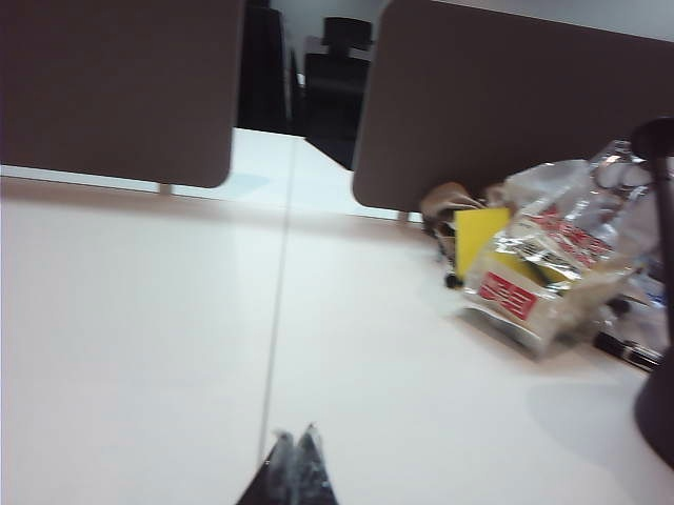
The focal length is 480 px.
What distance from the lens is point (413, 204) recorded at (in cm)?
82.2

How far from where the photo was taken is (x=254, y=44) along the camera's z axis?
265.0 centimetres

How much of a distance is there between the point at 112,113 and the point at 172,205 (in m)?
0.163

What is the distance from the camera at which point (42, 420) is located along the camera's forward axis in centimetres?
31.9

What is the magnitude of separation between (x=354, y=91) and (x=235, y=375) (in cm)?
274.8

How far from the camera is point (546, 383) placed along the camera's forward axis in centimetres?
44.5

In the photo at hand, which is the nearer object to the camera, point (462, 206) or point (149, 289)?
point (149, 289)

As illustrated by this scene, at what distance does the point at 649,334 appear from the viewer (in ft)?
1.864

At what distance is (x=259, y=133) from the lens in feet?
4.705

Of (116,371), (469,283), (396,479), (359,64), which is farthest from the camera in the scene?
(359,64)

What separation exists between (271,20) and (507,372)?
8.614ft

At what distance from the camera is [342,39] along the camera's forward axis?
288.0 cm

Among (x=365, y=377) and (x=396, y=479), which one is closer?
(x=396, y=479)

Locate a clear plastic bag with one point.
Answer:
(548, 264)

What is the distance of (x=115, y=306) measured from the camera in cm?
45.9

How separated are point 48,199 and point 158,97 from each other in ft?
0.711

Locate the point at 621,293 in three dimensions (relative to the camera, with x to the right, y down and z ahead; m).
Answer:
(0.329, 0.050, 0.569)

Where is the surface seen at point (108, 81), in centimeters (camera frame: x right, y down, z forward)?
(-34.5, -25.0, 70.9)
